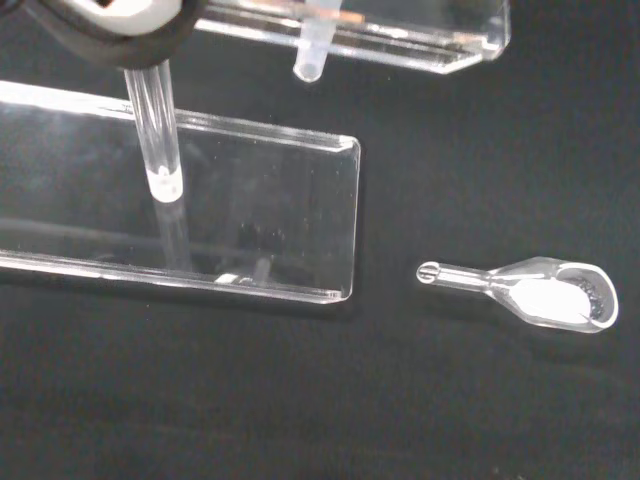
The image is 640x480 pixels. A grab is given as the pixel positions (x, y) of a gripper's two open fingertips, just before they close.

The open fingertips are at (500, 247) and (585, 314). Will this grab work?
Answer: No

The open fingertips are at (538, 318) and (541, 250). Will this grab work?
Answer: Yes

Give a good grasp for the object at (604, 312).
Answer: [[540, 325], [544, 245]]

